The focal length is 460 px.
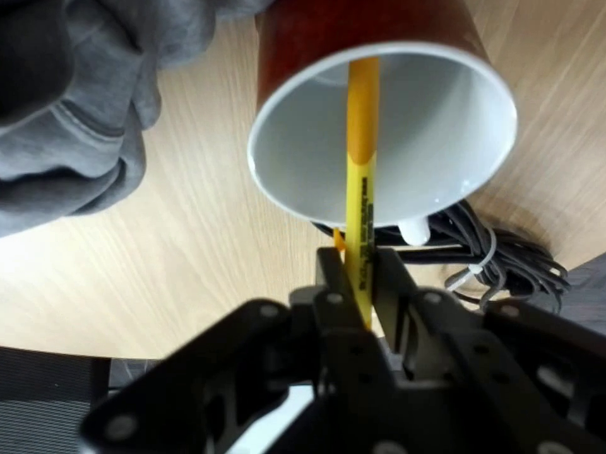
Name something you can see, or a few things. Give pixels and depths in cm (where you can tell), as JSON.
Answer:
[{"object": "yellow pen", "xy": [361, 171], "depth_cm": 15.5}, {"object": "cup", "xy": [299, 37]}]

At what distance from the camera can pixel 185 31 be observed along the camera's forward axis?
0.568ft

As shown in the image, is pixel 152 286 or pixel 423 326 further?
pixel 152 286

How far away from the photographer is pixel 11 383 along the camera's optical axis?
1027 mm

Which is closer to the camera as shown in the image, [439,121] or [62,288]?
[439,121]

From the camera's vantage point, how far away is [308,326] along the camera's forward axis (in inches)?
4.87

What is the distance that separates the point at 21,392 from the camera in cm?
103.2

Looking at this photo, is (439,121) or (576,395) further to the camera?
(439,121)

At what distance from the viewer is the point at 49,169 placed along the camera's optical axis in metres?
0.22

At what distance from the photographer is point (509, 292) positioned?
1.459ft

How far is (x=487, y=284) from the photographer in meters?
0.41

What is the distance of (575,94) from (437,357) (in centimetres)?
22.4

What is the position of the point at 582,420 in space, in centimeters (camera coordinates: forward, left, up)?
(10.7, -6.2, -4.3)

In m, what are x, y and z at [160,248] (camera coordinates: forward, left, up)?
(0.402, 0.126, -0.019)

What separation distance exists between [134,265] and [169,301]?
0.08m

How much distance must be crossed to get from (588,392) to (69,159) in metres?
0.21

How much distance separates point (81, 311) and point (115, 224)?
20.1 cm

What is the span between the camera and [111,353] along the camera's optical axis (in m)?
0.63
